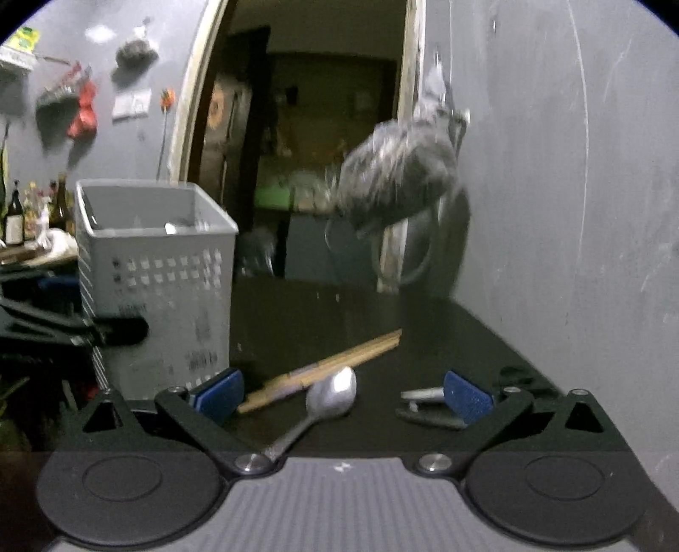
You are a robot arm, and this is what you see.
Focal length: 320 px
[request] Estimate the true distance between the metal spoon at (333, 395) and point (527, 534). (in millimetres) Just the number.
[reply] 219
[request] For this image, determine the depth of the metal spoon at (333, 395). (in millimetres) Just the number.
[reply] 243
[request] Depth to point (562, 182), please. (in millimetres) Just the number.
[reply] 333
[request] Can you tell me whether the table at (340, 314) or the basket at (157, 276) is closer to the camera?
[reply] basket
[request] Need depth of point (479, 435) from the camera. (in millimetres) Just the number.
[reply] 63
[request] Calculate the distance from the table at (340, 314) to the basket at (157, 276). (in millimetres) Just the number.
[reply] 348
